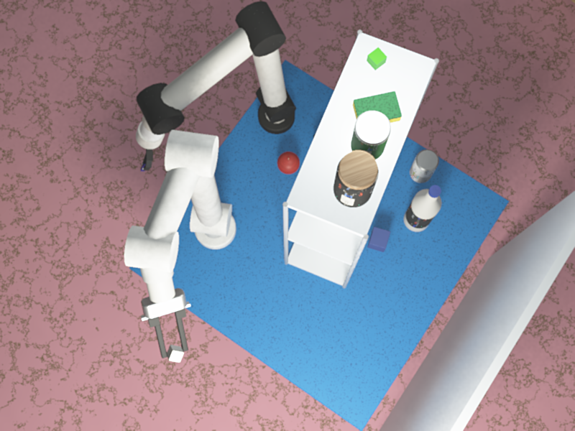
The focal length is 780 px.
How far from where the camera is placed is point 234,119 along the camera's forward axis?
119.22 inches

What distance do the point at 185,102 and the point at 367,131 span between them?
507mm

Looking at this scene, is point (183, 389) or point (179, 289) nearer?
point (179, 289)

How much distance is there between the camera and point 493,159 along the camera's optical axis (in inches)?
117.60

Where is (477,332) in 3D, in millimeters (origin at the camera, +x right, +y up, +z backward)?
(502, -310, -2058)

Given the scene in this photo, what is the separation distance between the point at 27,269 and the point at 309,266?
47.56 inches

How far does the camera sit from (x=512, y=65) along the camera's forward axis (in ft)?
10.118

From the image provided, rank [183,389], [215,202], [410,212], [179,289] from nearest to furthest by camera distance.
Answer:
[179,289]
[215,202]
[410,212]
[183,389]

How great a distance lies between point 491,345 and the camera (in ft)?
5.768

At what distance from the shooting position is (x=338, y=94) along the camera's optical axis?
1.693 m

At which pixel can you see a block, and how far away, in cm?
[175, 353], 183.2 cm

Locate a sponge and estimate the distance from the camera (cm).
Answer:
[379,104], 165.5 cm

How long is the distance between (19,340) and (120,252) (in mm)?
476

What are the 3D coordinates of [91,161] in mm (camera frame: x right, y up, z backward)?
(-751, 208, -2987)

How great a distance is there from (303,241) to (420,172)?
483 millimetres

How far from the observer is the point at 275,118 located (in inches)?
88.26

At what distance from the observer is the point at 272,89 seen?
81.70 inches

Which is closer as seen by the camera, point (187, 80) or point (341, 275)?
point (187, 80)

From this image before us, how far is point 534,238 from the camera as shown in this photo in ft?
7.089
